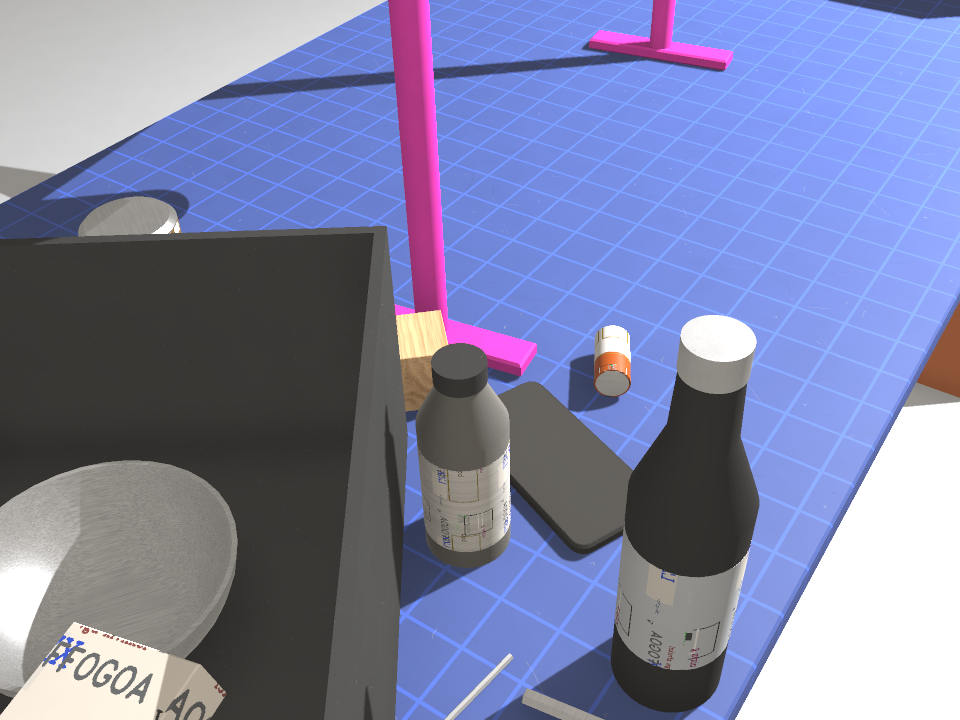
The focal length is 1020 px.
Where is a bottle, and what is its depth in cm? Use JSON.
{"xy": [688, 527], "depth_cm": 44.5}
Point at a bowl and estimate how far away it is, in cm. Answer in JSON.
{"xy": [112, 561], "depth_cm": 61.1}
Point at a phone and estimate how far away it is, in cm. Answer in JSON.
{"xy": [564, 469], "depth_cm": 66.1}
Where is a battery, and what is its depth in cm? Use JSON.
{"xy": [612, 361], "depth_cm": 71.4}
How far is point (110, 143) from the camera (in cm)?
240.3
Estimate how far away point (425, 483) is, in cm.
58.2
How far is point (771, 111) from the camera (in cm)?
104.8
